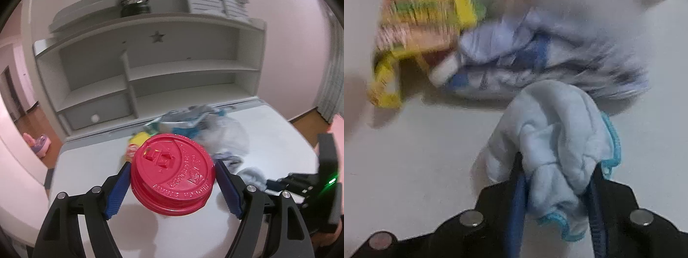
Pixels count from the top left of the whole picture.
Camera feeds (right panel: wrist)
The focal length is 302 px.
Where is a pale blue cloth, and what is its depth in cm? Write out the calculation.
Pixel: (555, 141)
Endpoints: (527, 204), (588, 95)
Apparent size = sqrt((588 - 527)^2 + (204 - 95)^2) = 125 px
Physical size: about 5.0 cm
Depth = focal length * physical size / apparent size = 302 * 5.0 / 125 = 12.1 cm
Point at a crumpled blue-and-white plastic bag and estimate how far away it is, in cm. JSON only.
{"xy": [540, 58], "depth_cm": 16.0}
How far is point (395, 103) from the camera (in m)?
0.186
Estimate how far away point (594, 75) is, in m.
0.158
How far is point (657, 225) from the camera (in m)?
0.074
